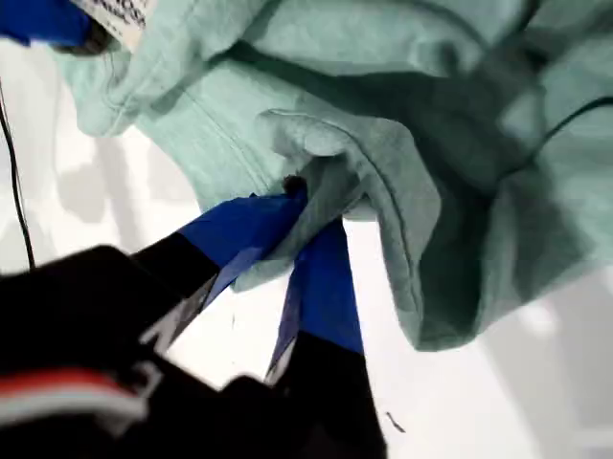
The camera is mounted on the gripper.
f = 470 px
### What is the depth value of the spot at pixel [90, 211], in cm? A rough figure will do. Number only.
39

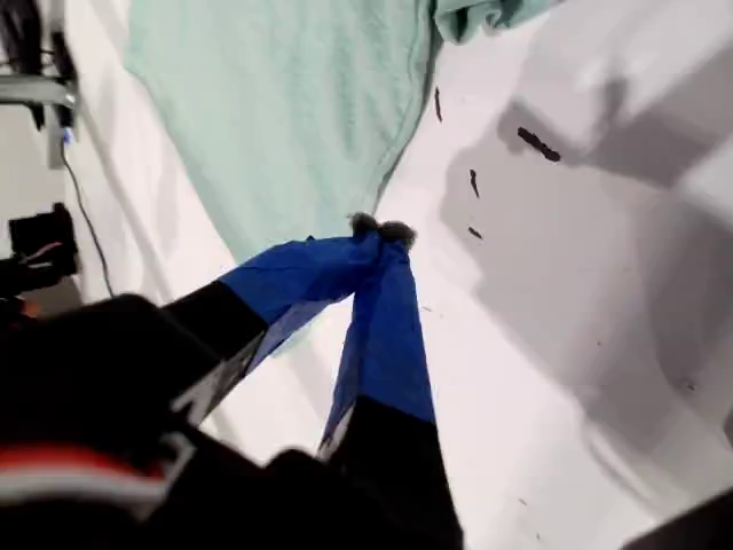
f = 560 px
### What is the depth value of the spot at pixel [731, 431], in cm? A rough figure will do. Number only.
15

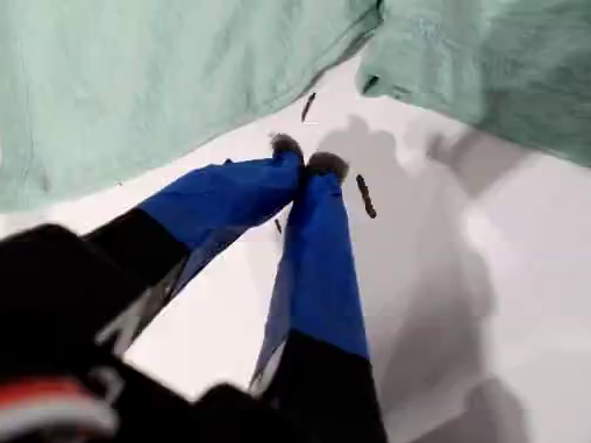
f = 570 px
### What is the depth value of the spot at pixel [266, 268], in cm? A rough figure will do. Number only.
23

